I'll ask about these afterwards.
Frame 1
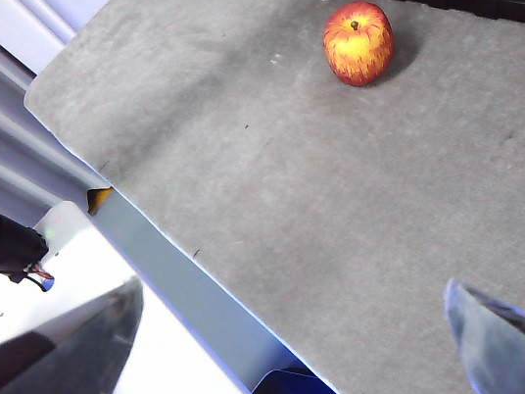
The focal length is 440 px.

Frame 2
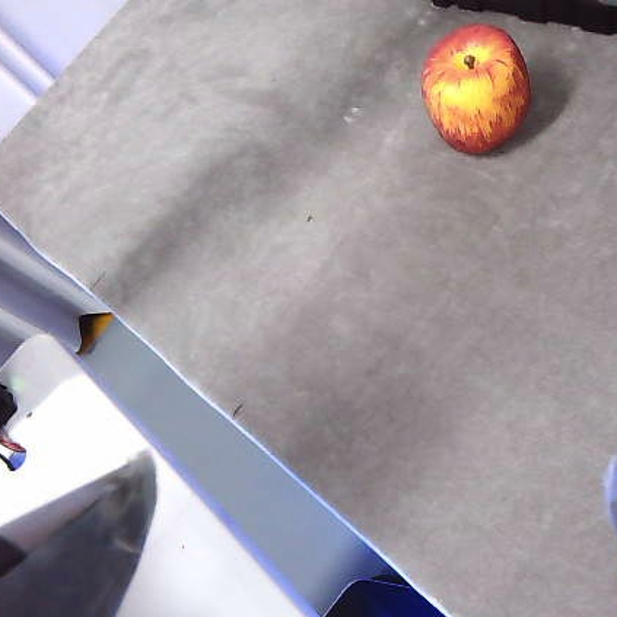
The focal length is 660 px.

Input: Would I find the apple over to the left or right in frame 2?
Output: Right.
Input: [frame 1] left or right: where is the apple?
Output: Right.
